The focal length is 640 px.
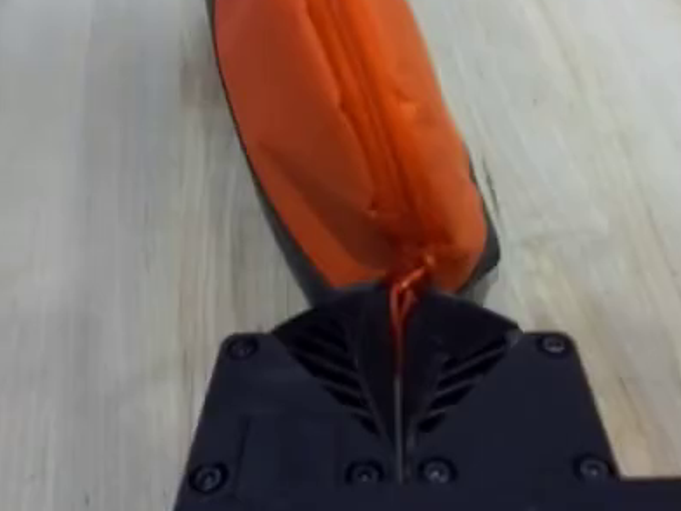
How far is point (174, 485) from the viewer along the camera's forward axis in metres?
0.220

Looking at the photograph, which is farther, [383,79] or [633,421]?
[633,421]

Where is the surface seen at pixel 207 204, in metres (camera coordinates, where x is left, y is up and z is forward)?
(0.057, 0.022, 0.279)

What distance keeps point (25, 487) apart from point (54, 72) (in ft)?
0.653

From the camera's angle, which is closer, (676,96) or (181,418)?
(181,418)

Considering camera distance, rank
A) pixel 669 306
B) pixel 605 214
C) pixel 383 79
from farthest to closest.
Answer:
pixel 605 214 > pixel 669 306 > pixel 383 79

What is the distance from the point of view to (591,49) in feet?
1.050

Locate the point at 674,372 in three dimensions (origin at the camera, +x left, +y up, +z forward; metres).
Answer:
(-0.126, -0.044, 0.230)

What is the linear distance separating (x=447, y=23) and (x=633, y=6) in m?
0.105

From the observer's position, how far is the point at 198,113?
30.6 cm

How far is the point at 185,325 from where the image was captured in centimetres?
25.0

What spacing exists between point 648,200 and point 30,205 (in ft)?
0.879

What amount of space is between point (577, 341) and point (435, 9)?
19.8 cm

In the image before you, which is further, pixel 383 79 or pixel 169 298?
pixel 169 298

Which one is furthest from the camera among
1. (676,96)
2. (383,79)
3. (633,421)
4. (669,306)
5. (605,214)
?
(676,96)

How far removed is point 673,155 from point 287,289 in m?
0.187

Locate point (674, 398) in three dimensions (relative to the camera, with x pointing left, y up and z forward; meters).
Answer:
(-0.123, -0.053, 0.225)

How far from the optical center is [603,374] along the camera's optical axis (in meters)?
0.231

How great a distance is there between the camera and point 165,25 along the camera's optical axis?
33.9 centimetres

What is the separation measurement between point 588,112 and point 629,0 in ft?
0.300

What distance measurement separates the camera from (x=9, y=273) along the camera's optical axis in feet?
0.872

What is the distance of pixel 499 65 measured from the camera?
316mm

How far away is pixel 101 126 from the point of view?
1.000ft
